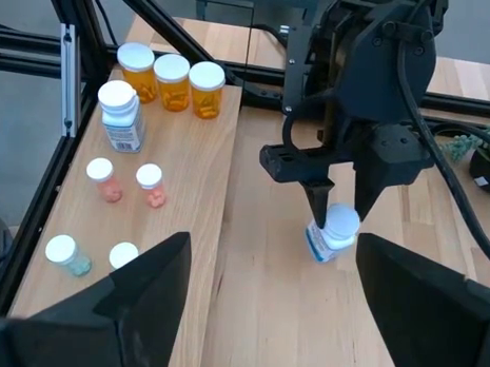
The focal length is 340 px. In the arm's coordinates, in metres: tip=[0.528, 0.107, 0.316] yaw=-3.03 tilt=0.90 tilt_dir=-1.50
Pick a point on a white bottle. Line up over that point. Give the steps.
White bottle: at (329, 240)
Where the gripper would land: (233, 348)
Offset right in the image ~ 0.102 m
Offset up in the image ~ 0.103 m
Image right, in the arm's axes = (cos(yaw), sin(yaw)) = (cos(-3.03), sin(-3.03)) = (-0.994, -0.111)
Image up, in the arm's axes = (-sin(yaw), cos(yaw)) = (0.111, -0.994)
Move = offset right * image right + offset up * image up = 0.102 * (-0.994, -0.111) + 0.103 * (0.111, -0.994) = (-0.090, -0.114) m
Target = tip + move = (0.528, 0.107) + (-0.090, -0.114) = (0.438, -0.007) m
Length of the move = sqrt((-0.090)**2 + (-0.114)**2) = 0.145 m
Lined up before the move (within 0.02 m)? 0.145 >= 0.02, so no
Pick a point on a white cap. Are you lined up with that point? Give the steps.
White cap: at (172, 64)
Where the gripper would land: (233, 348)
Offset right in the image ~ -0.089 m
Offset up in the image ~ 0.313 m
Image right, in the arm's axes = (cos(yaw), sin(yaw)) = (cos(-3.03), sin(-3.03)) = (-0.994, -0.111)
Image up, in the arm's axes = (-sin(yaw), cos(yaw)) = (0.111, -0.994)
Move = offset right * image right + offset up * image up = -0.089 * (-0.994, -0.111) + 0.313 * (0.111, -0.994) = (0.123, -0.301) m
Target = tip + move = (0.528, 0.107) + (0.123, -0.301) = (0.651, -0.194) m
Length of the move = sqrt(0.123**2 + (-0.301)**2) = 0.325 m
Lined up (within 0.02 m)? 0.325 >= 0.02, so no
